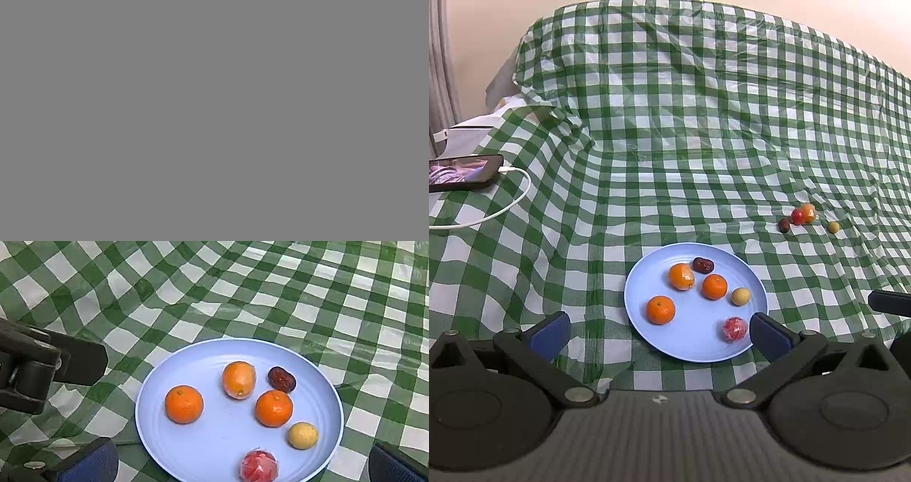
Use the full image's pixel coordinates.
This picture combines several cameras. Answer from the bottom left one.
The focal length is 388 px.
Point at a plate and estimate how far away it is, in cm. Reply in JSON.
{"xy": [164, 419], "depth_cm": 37.1}
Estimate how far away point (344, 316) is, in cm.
53.2
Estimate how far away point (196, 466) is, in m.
0.337
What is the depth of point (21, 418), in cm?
31.8
